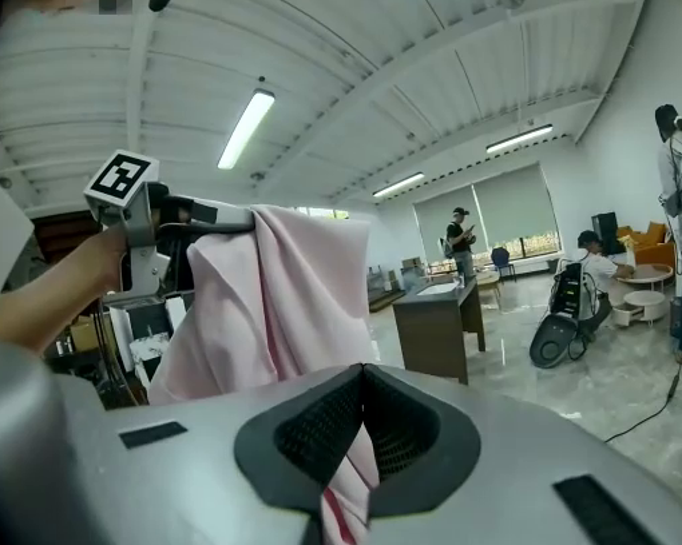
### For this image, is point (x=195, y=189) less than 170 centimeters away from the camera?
Nope.

